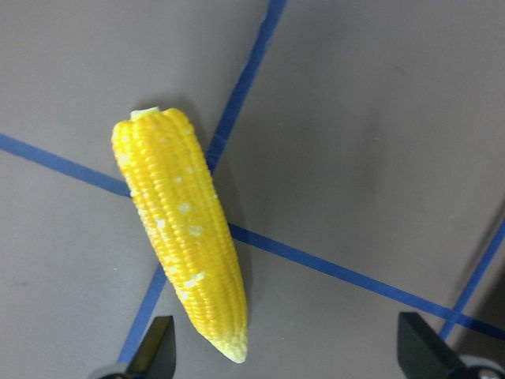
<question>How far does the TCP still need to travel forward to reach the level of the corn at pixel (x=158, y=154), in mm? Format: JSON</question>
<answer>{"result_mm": 47}</answer>
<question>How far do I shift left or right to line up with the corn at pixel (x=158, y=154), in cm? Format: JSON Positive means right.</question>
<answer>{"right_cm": -6.5}</answer>
